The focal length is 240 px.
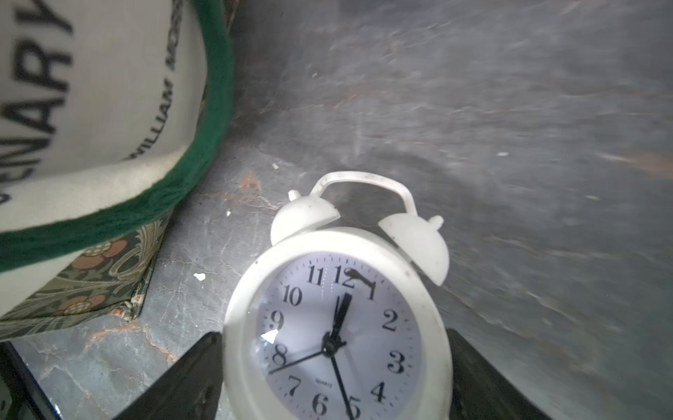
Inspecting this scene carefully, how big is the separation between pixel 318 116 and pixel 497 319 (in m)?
0.165

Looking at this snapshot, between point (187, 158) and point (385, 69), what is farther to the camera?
point (385, 69)

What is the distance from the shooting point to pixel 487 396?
6.5 cm

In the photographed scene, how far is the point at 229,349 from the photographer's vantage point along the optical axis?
0.288ft

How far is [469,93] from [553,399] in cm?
16.4

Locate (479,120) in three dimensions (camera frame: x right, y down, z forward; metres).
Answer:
(0.092, -0.051, 0.144)

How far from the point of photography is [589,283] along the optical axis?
0.399ft

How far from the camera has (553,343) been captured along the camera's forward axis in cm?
12.3

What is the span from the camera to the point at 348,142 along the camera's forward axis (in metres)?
0.167

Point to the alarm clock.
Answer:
[338,313]

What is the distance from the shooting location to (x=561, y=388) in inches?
4.75

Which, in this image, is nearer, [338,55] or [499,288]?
[499,288]

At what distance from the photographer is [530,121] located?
5.37 inches

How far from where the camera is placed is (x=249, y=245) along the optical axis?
181mm

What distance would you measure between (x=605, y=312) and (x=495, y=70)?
0.137 m

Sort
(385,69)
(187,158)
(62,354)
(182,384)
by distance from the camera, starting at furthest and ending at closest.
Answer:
(62,354) → (385,69) → (187,158) → (182,384)

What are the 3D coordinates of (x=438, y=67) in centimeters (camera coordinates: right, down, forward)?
(7.2, -8.7, 15.4)

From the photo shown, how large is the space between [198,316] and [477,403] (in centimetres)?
19.3
